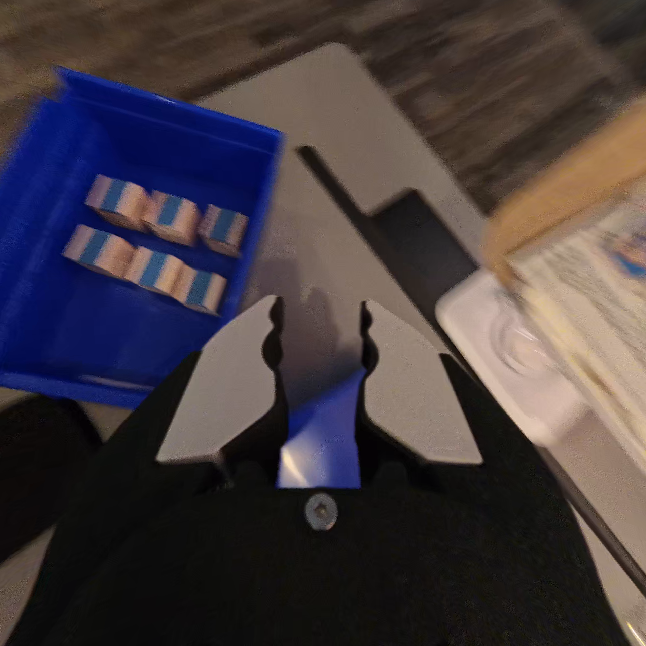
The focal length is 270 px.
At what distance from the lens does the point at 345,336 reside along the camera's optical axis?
13.62 inches

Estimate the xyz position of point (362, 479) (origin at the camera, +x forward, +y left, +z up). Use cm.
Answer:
(31.2, -4.5, -18.0)

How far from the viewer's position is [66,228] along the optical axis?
28.6cm

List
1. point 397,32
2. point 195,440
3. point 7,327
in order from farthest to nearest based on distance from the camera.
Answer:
point 397,32 > point 7,327 > point 195,440

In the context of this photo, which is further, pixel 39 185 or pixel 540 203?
pixel 39 185

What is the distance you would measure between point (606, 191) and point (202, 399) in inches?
10.44

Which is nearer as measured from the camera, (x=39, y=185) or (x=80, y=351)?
(x=39, y=185)

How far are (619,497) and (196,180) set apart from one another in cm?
69.6

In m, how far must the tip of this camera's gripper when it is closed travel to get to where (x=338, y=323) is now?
0.206

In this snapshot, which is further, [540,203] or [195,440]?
[540,203]

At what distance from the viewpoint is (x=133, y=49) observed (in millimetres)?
1210

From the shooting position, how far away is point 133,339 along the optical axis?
0.306 metres

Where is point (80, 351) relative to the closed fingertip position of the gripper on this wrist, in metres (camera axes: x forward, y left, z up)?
(0.154, 0.264, -0.041)

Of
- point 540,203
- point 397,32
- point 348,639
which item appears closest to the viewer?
point 348,639

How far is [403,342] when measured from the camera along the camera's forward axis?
0.097 meters

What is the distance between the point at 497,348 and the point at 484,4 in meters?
2.374

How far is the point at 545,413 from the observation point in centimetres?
36.3

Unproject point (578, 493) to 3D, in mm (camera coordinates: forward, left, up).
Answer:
(353, -333, -223)

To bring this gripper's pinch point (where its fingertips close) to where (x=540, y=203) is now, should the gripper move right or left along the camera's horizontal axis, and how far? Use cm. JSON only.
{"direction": "right", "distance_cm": 16.4}

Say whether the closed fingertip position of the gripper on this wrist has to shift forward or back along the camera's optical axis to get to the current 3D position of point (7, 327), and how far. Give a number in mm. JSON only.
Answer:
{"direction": "forward", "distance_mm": 107}

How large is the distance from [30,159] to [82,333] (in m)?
0.167

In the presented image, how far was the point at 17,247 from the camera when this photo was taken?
24.6cm

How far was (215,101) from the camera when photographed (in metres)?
0.380

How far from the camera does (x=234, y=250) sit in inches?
12.68

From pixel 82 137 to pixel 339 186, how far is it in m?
0.292

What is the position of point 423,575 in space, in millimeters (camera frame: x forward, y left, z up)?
(42, -15, -39)

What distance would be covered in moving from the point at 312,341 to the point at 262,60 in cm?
162.0
